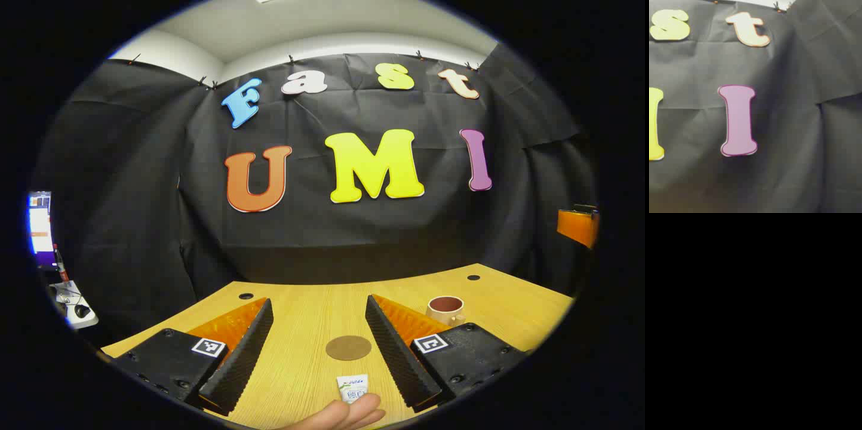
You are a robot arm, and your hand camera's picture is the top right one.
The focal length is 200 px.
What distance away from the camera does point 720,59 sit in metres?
0.895

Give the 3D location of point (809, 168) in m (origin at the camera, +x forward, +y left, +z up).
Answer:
(0.839, -0.258, -0.284)

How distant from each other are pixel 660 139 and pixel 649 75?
31.3 cm

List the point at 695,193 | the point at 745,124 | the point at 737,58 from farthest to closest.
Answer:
the point at 737,58 → the point at 745,124 → the point at 695,193

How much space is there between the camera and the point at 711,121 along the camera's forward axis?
0.741 m

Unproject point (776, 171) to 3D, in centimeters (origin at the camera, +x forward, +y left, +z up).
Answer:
(79.5, -10.3, -29.1)

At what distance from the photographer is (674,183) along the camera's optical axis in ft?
1.982

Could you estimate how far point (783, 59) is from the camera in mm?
1013

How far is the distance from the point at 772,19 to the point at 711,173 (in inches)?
41.74

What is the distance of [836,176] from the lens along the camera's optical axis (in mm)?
784

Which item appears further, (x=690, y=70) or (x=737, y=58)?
(x=737, y=58)

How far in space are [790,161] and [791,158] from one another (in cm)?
1.5

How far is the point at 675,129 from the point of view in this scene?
683 mm

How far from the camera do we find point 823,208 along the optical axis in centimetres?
79.1

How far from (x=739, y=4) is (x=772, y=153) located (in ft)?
3.354

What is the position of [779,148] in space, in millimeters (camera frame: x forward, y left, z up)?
(831, -110, -193)

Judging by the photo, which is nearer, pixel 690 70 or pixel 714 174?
pixel 714 174

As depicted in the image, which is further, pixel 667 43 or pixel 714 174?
pixel 667 43

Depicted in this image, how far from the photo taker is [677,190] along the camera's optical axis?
1.981 ft

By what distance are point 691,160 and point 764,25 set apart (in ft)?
3.072

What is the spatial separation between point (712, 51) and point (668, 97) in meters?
0.346

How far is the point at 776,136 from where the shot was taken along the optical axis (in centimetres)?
84.4

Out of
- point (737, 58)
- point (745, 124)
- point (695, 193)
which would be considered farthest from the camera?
point (737, 58)
